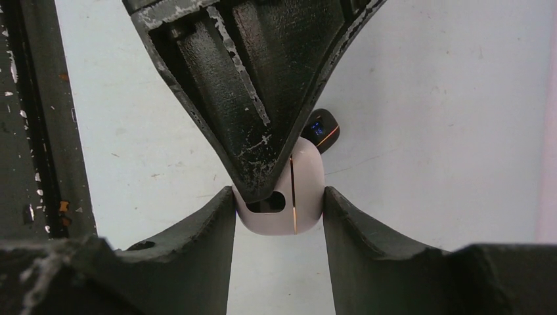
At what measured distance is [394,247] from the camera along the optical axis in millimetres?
70

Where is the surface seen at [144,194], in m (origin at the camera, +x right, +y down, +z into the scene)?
(-0.133, 0.036, 0.275)

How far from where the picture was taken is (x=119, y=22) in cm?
25.0

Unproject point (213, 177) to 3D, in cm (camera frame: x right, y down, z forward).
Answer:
(-7.1, 2.1, 29.8)

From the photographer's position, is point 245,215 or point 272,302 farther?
point 272,302

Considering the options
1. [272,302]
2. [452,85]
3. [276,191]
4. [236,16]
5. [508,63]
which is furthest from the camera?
[508,63]

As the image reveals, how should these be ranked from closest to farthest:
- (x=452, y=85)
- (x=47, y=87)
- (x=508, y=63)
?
(x=47, y=87) → (x=452, y=85) → (x=508, y=63)

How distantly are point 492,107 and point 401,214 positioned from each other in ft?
0.781

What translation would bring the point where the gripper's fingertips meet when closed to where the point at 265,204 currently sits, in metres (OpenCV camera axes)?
(-0.007, 0.004, -0.015)

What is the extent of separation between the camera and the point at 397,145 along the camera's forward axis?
15.16 inches

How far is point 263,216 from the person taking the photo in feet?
0.445

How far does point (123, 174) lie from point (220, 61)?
0.218 meters

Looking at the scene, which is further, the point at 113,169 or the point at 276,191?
the point at 113,169

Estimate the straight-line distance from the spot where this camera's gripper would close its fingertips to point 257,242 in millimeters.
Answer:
196

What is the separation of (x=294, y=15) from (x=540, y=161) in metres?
0.641

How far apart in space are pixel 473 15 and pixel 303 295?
1.520ft

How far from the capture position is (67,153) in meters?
0.249

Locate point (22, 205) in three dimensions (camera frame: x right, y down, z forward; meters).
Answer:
(-0.219, 0.040, 0.237)

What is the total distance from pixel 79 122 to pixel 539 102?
683mm

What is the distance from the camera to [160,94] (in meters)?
0.269

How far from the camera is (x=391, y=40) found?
360 mm

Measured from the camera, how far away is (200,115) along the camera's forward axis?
0.103 meters

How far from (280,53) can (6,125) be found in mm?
260

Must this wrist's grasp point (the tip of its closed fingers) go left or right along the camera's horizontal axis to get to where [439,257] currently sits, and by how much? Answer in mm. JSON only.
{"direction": "right", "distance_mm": 24}

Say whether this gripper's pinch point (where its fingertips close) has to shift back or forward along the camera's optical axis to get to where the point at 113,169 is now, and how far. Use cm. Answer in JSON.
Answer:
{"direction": "forward", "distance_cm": 11.3}

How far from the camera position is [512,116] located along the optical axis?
0.471m

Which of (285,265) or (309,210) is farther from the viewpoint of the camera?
(285,265)
